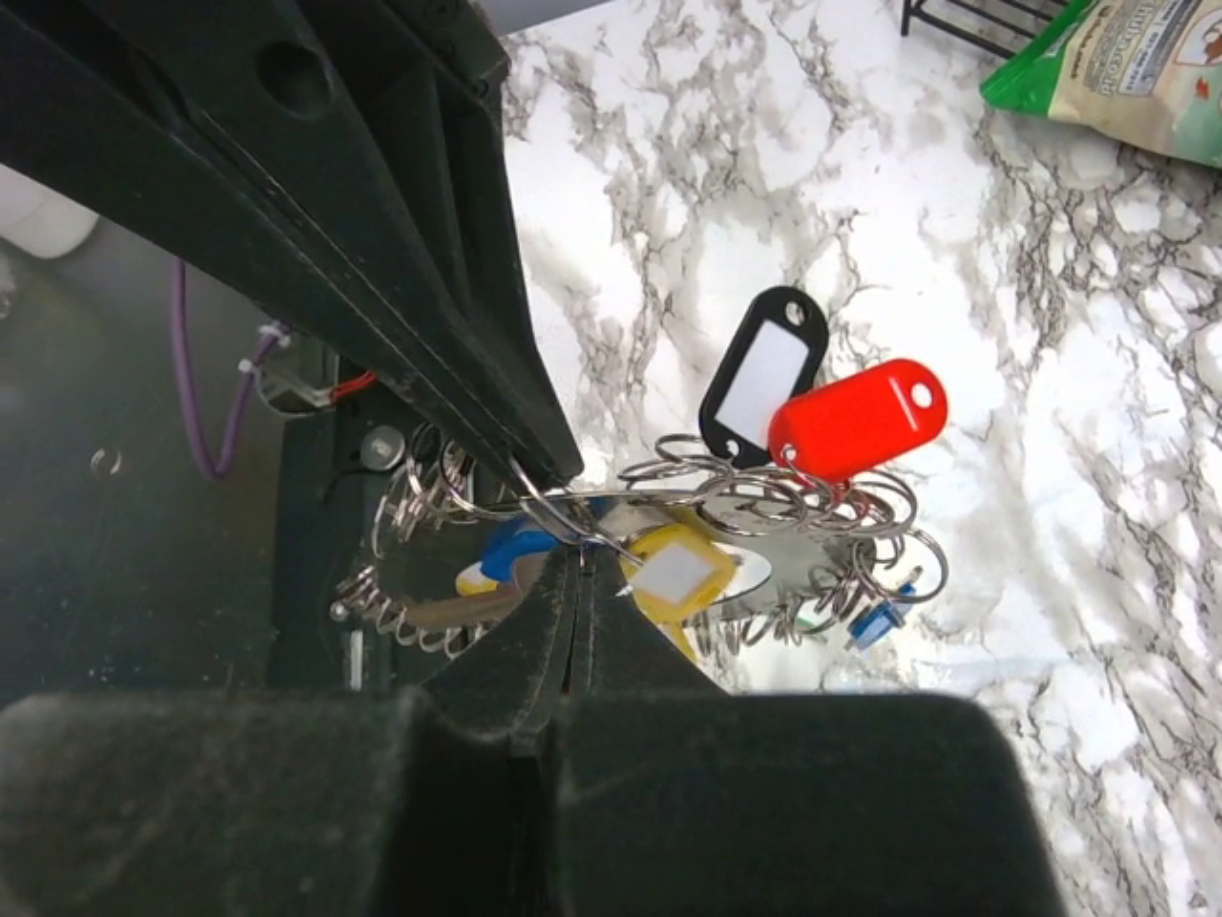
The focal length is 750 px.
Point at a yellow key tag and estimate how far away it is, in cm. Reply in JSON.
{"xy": [684, 572], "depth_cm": 16.5}
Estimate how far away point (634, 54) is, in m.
0.54
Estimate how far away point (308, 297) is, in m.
0.11
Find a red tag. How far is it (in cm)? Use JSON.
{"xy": [846, 428], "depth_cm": 17.3}
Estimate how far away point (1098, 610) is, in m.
0.34
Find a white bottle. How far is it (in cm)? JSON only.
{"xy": [44, 224], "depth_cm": 59.8}
